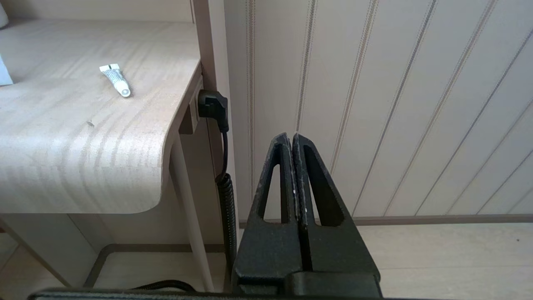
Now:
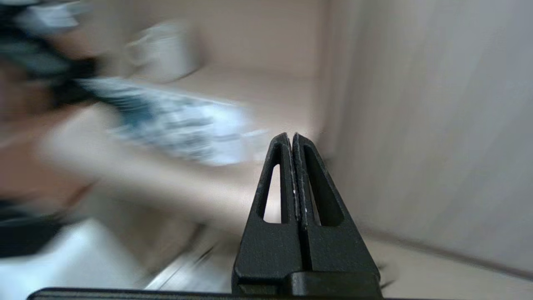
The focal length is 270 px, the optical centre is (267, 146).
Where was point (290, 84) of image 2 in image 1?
[159, 32]
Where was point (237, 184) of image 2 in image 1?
[70, 129]
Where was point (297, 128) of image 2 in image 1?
[171, 62]
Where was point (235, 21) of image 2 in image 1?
out of view
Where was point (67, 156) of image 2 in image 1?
out of view
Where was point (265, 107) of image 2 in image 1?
[123, 51]
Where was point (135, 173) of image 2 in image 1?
out of view
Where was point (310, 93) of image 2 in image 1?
[185, 36]
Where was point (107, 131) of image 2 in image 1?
out of view
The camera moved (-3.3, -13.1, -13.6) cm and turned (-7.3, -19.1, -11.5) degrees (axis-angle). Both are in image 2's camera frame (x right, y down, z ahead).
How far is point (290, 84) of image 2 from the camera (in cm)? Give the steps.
Match in image 1: (159, 32)
Lens distortion: small
Without the rotation = (159, 32) rotated by (7.3, 19.1, 11.5) degrees = (278, -13)
Parallax in y = -13 - 84 = -97 px
Pixels from centre = -13 - 146 = -159 px
Depth = (focal length * move down - pixels from centre * move ahead) / parallax = (270 * (-13.1) - (-159) * (-13.6)) / (-97) = (-3537 - 2162.4) / (-97) = -5699.4 / (-97) = 58.8 cm
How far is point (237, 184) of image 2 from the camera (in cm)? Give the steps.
Match in image 1: (70, 129)
Lens distortion: small
Without the rotation = (70, 129) rotated by (7.3, 19.1, 11.5) degrees = (190, 74)
Parallax in y = 74 - 184 = -110 px
Pixels from centre = 74 - 146 = -72 px
Depth = (focal length * move down - pixels from centre * move ahead) / parallax = (270 * (-13.1) - (-72) * (-13.6)) / (-110) = (-3537 - 979.2) / (-110) = -4516.2 / (-110) = 41.1 cm
